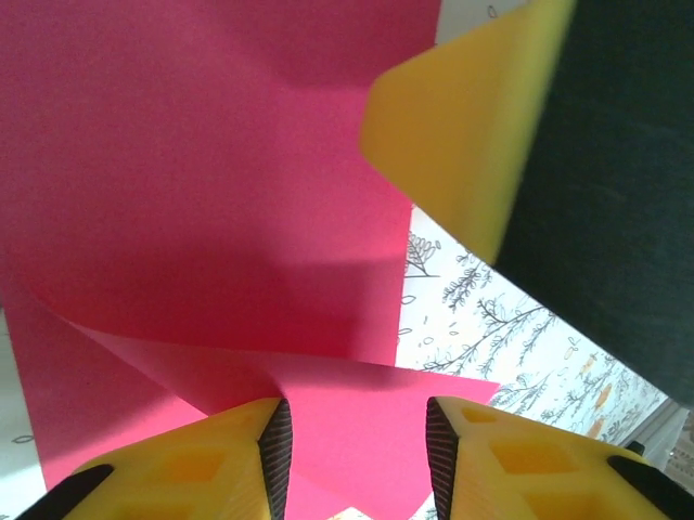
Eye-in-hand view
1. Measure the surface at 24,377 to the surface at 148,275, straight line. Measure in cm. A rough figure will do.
3 cm.
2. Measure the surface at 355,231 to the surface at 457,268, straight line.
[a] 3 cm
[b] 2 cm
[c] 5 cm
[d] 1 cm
[c] 5 cm
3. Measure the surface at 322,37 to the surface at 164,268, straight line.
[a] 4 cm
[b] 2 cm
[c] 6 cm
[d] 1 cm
[c] 6 cm
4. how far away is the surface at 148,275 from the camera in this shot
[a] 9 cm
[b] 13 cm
[a] 9 cm
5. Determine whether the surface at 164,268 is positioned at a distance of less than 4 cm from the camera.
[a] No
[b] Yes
[a] No
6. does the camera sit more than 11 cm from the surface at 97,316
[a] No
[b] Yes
[a] No
